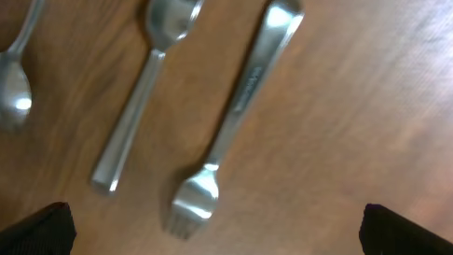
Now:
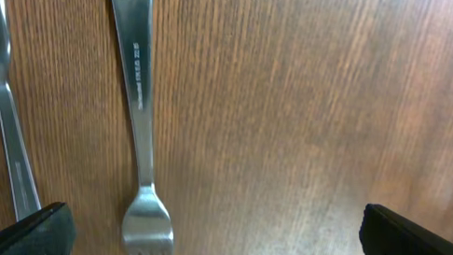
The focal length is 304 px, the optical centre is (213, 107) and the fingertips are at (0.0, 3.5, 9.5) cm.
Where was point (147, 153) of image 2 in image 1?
[224, 143]
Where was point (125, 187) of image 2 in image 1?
[192, 161]
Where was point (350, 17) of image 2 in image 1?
[408, 114]
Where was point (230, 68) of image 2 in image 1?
[309, 112]
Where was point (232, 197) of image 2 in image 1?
[262, 207]
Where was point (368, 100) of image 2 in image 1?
[397, 180]
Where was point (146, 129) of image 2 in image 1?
[233, 127]
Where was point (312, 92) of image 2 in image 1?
[358, 155]
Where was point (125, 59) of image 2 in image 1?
[245, 74]
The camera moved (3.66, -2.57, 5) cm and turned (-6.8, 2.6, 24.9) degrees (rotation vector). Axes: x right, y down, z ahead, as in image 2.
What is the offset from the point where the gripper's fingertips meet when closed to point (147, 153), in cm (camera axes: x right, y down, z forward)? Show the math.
Same point in image 1: (224, 143)
Lens distortion: small
Corrected for the turn = (224, 143) rotated by (6.8, -2.6, -24.9) degrees = (217, 103)
Shift in x = 217 - 147 = 70 px
Pixels from centre = 217 - 213 = 4 px
Depth = (focal length × move right - pixels from centre × move ahead) / shift = (304 × 3.66 - 4 × 5) / 70 = (1112.64 - 20) / 70 = 1092.64 / 70 = 15.6 cm
Right of the camera = (x - centre x) × depth / focal length = (147 - 213) × 15.6 / 304 = -3.4 cm
Down from the camera = (y - centre y) × depth / focal length = (153 - 107) × 15.6 / 304 = 2.4 cm
From the fingertips = (right, down, depth) - fingertips = (-3.4, 2.4, 15.6) - (0.0, 3.5, 9.5) = (-3.4, -1.1, 6.1) cm
Is that point where the fingertips would close? no
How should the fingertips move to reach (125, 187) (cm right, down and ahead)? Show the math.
Same point in image 1: (192, 161)
Lens distortion: small
Corrected for the turn = (192, 161) rotated by (6.8, -2.6, -24.9) degrees = (196, 132)
Shift in x = 196 - 125 = 71 px
Pixels from centre = 196 - 213 = -17 px
Depth = (focal length × move right - pixels from centre × move ahead) / shift = (304 × 3.66 - (-17) × 5) / 71 = (1112.64 - (-85)) / 71 = 1197.64 / 71 = 16.9 cm
Right of the camera = (x - centre x) × depth / focal length = (125 - 213) × 16.9 / 304 = -4.9 cm
Down from the camera = (y - centre y) × depth / focal length = (187 - 107) × 16.9 / 304 = 4.4 cm
From the fingertips = (right, down, depth) - fingertips = (-4.9, 4.4, 16.9) - (0.0, 3.5, 9.5) = (-4.9, 0.9, 7.4) cm
Is that point where the fingertips would close? no
